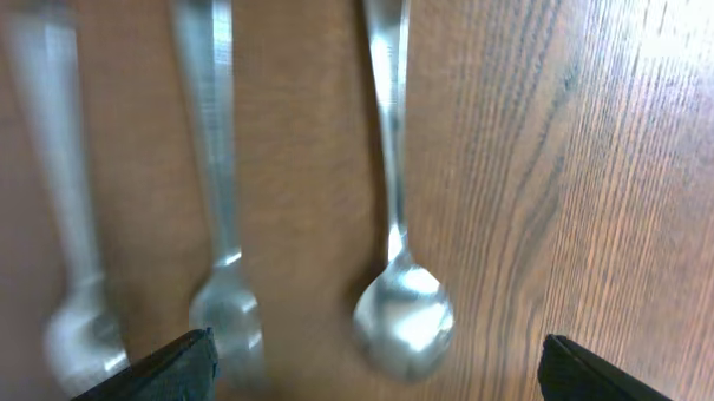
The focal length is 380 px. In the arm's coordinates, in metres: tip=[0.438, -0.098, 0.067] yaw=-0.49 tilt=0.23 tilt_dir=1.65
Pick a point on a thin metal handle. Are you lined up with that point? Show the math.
Thin metal handle: pixel (43, 33)
Where the gripper would land: (396, 255)
Offset right in the picture: about -0.141 m
Offset up in the picture: about 0.089 m
Picture right, in the arm's axes = (cos(yaw), sin(yaw)) = (cos(-0.49), sin(-0.49)) = (0.882, -0.471)
Picture up, in the arm's axes = (-sin(yaw), cos(yaw)) = (0.471, 0.882)
Move = offset right * picture right + offset up * picture up = -0.141 * (0.882, -0.471) + 0.089 * (0.471, 0.882) = (-0.082, 0.145) m
New position = tip + move = (0.438, -0.098) + (-0.082, 0.145) = (0.356, 0.047) m
Length of the move = sqrt((-0.082)^2 + 0.145^2) = 0.167 m
Lined up (within 0.02 m)? 0.167 >= 0.02, so no
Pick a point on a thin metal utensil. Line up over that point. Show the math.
Thin metal utensil: pixel (85, 352)
Where the gripper would land: (396, 255)
Offset right in the picture: about -0.143 m
Offset up in the picture: about -0.049 m
Picture right, in the arm's axes = (cos(yaw), sin(yaw)) = (cos(-0.49), sin(-0.49)) = (0.882, -0.471)
Picture up, in the arm's axes = (-sin(yaw), cos(yaw)) = (0.471, 0.882)
Move = offset right * picture right + offset up * picture up = -0.143 * (0.882, -0.471) + (-0.049) * (0.471, 0.882) = (-0.149, 0.024) m
New position = tip + move = (0.438, -0.098) + (-0.149, 0.024) = (0.289, -0.074) m
Length of the move = sqrt((-0.149)^2 + 0.024^2) = 0.151 m
Lined up before the move (within 0.02 m)? 0.151 >= 0.02, so no
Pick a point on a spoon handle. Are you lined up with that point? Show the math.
Spoon handle: pixel (392, 19)
Where the gripper would land: (396, 255)
Offset right in the picture: about -0.003 m
Offset up in the picture: about 0.093 m
Picture right, in the arm's axes = (cos(yaw), sin(yaw)) = (cos(-0.49), sin(-0.49)) = (0.882, -0.471)
Picture up, in the arm's axes = (-sin(yaw), cos(yaw)) = (0.471, 0.882)
Move = offset right * picture right + offset up * picture up = -0.003 * (0.882, -0.471) + 0.093 * (0.471, 0.882) = (0.041, 0.083) m
New position = tip + move = (0.438, -0.098) + (0.041, 0.083) = (0.479, -0.015) m
Length of the move = sqrt(0.041^2 + 0.083^2) = 0.093 m
Lined up (within 0.02 m)? 0.093 >= 0.02, so no
